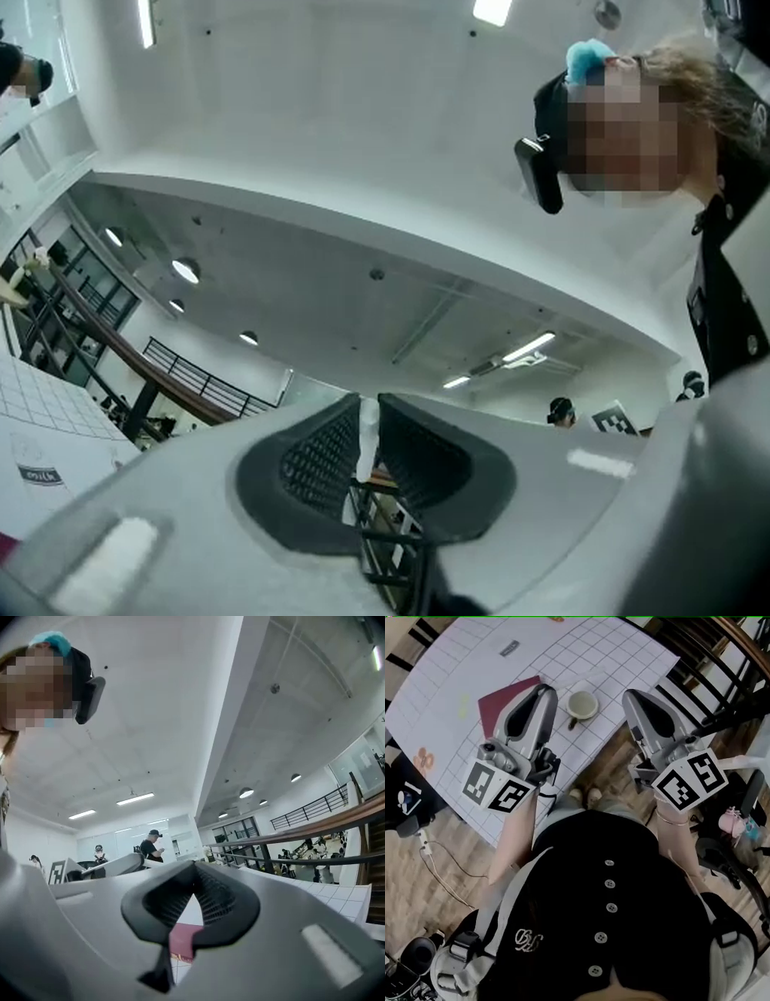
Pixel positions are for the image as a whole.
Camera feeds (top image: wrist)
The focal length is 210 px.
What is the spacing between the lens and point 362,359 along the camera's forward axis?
227.56 inches

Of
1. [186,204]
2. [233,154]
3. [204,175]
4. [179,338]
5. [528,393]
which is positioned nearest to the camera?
[204,175]

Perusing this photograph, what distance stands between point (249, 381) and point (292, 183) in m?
5.540

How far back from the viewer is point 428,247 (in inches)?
49.50

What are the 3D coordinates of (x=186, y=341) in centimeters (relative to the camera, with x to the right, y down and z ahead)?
(-579.2, 110.9, 486.2)

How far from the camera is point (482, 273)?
4.316ft

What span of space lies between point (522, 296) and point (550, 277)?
253 millimetres

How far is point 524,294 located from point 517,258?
0.249 metres

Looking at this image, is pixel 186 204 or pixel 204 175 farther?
pixel 186 204

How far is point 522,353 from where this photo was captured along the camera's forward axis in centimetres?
345.0

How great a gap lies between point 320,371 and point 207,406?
5146mm

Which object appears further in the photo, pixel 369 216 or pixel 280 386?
pixel 280 386

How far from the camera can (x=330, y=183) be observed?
136.3cm

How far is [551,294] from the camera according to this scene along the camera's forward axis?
1.299 metres

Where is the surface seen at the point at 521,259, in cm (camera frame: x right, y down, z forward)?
(93.3, -31.1, 133.7)

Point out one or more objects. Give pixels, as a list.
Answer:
- thin white straw [367, 433]

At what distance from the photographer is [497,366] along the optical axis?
3.897m

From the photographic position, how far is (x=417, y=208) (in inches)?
55.07
